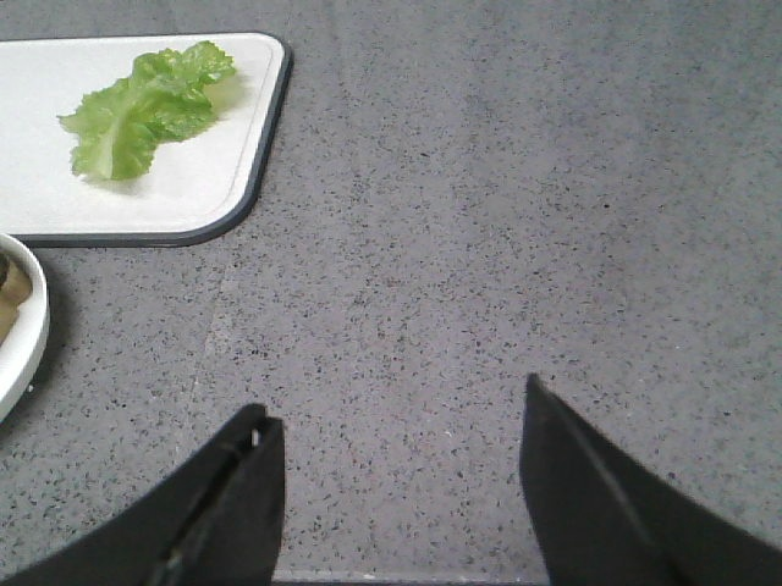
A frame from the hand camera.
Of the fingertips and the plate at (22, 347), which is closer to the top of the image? the plate at (22, 347)
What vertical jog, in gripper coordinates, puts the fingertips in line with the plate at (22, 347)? down 3.1 inches
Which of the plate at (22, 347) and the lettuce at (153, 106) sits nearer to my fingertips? the plate
